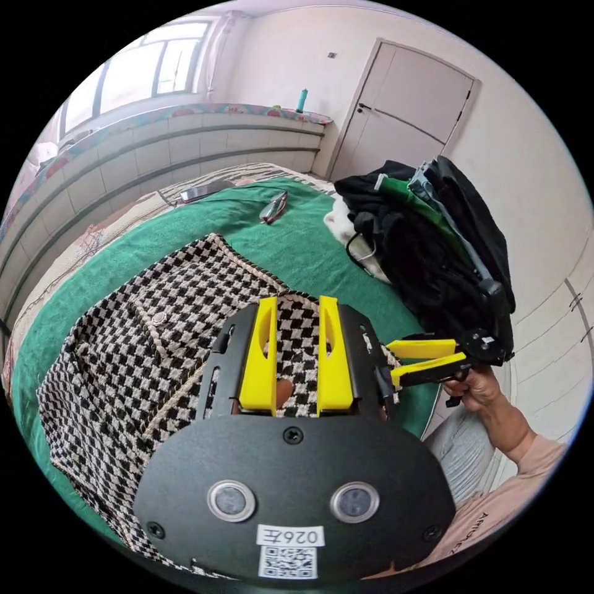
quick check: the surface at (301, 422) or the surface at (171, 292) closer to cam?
surface at (301, 422)
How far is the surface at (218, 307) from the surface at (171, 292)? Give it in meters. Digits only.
0.084
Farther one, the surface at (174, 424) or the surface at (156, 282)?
surface at (156, 282)
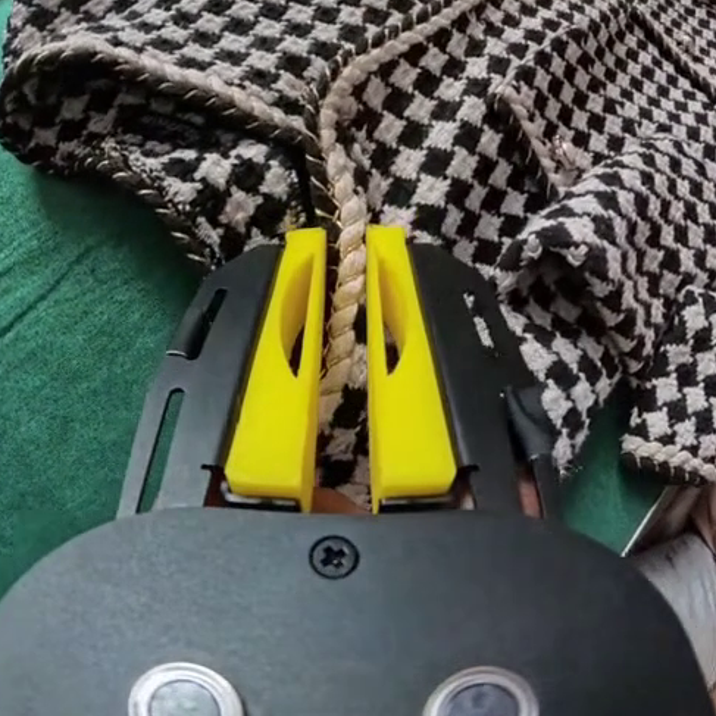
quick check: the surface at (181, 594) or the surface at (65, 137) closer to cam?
surface at (181, 594)
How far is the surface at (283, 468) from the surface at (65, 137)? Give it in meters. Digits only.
0.172
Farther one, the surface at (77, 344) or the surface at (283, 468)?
surface at (77, 344)
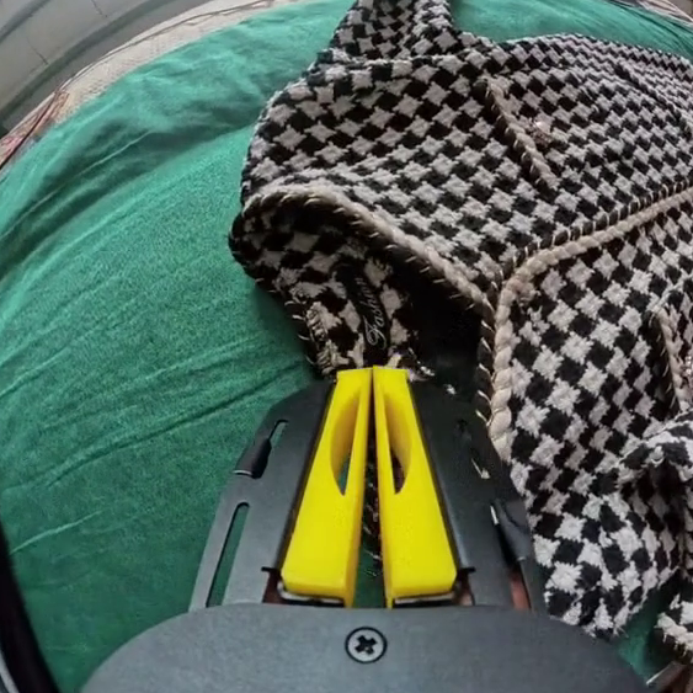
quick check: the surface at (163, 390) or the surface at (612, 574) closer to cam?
surface at (612, 574)
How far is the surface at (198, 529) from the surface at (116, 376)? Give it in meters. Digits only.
0.111
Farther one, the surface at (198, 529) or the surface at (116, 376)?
surface at (116, 376)
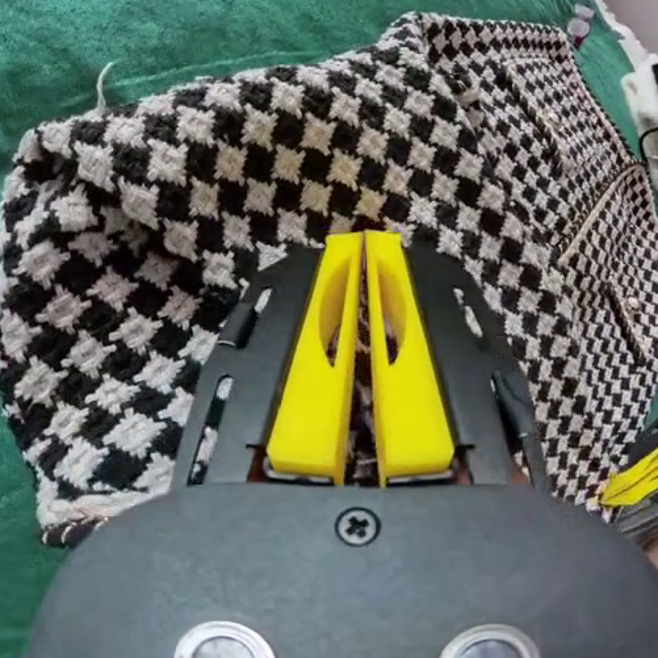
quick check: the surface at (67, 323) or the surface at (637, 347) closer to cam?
surface at (67, 323)
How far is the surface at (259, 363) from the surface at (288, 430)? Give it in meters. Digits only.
0.018
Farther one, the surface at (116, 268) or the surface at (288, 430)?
surface at (116, 268)
